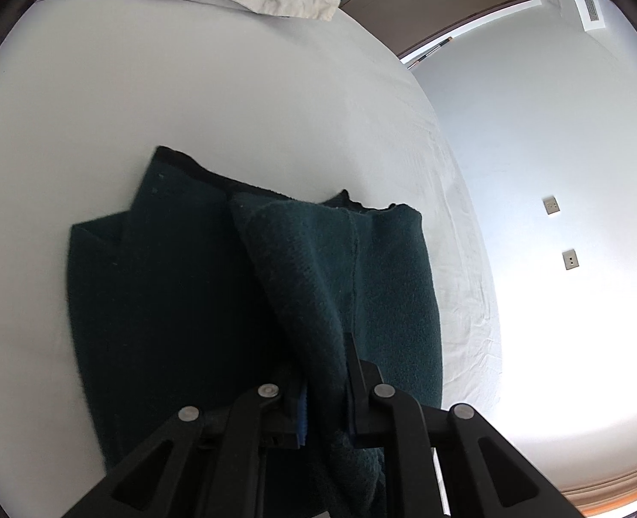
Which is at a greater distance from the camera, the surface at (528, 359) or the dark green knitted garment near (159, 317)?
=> The surface at (528, 359)
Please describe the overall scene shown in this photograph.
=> A black two-fingered gripper is positioned over a dark green piece of fabric that lies folded on a white, sheet-covered surface. A pale wall with two small plates is visible to the right, and the view is curved as though taken through a wide-angle lens.
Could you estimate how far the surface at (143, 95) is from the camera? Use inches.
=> Approximately 6.1 in
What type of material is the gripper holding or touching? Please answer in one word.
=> Fabric
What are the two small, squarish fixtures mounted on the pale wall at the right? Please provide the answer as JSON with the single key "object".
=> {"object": "wall plates"}
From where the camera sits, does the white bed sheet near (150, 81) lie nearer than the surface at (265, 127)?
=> Yes
